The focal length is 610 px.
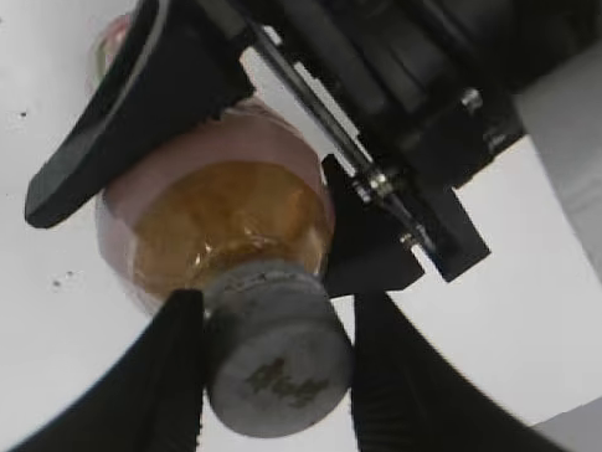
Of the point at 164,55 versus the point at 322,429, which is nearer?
the point at 164,55

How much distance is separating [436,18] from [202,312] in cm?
7.5

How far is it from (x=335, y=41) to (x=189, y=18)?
0.102 feet

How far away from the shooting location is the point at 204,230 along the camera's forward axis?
0.439 ft

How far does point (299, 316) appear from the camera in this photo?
0.109 m

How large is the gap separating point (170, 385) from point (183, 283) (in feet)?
0.163

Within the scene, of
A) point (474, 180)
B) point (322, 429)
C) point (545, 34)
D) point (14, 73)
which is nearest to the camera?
point (545, 34)

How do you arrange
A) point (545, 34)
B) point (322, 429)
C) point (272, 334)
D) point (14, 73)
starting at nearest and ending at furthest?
point (272, 334) < point (545, 34) < point (14, 73) < point (322, 429)

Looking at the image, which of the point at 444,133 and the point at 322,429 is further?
the point at 322,429

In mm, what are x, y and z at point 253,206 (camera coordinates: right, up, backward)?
(-11, 4, -138)

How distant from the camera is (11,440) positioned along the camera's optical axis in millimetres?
368

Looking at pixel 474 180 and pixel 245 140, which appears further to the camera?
pixel 474 180

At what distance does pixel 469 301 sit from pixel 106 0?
302 millimetres

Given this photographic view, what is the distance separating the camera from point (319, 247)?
0.151 m

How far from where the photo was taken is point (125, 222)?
0.141m

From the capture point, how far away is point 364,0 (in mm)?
130

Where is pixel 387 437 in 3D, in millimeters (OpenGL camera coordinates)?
(13, -31, -90)

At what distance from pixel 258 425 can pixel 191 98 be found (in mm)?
68

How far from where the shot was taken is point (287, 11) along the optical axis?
0.126 meters

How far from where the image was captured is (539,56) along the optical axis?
130mm

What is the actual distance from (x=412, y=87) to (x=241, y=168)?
4.2 centimetres

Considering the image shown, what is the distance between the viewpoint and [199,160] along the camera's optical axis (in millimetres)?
139

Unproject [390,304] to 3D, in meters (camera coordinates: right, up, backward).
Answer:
(0.016, -0.014, -0.110)
